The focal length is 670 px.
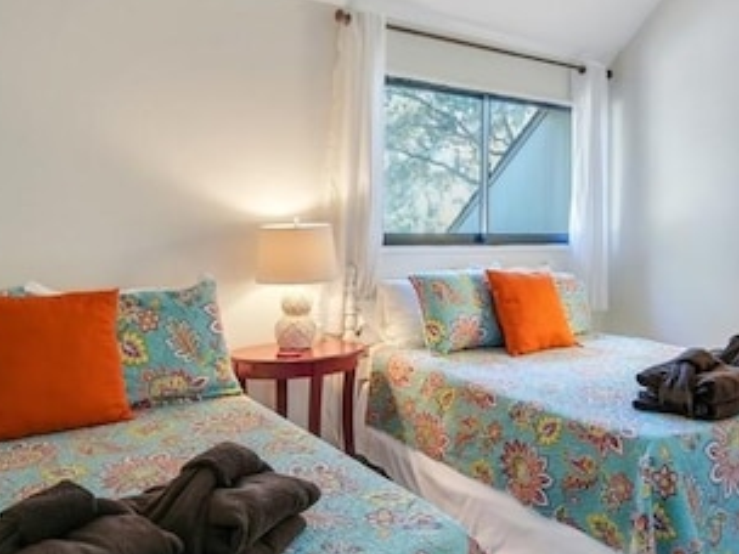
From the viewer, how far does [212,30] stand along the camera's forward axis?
124 inches

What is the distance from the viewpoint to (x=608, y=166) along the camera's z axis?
4203 mm

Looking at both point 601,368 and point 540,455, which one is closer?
point 540,455

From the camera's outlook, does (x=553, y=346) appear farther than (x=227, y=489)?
Yes

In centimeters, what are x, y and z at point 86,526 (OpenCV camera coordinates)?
(-45, 41, 126)

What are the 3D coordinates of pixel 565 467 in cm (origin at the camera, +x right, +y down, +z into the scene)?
(62, 60, 205)

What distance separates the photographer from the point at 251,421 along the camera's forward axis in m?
2.19

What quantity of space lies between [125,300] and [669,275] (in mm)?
2928

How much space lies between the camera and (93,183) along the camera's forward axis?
9.73ft

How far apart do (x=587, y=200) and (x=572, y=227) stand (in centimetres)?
19

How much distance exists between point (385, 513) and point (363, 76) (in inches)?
95.1

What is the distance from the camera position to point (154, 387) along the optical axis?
7.90 feet

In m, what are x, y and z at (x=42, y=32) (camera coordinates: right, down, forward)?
(-1.21, -0.95, 2.84)

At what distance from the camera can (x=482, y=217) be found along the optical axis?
3.99 meters

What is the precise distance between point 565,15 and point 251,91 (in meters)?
1.89

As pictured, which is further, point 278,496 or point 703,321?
point 703,321

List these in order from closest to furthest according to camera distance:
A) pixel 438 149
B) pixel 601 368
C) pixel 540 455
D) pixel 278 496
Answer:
pixel 278 496 → pixel 540 455 → pixel 601 368 → pixel 438 149

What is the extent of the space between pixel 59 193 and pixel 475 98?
219cm

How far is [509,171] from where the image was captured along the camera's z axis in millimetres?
4095

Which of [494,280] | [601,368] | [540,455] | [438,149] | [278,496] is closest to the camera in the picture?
[278,496]

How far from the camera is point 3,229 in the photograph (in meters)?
2.84

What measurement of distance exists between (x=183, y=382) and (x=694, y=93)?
10.1 ft

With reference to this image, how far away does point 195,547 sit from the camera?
1.24m
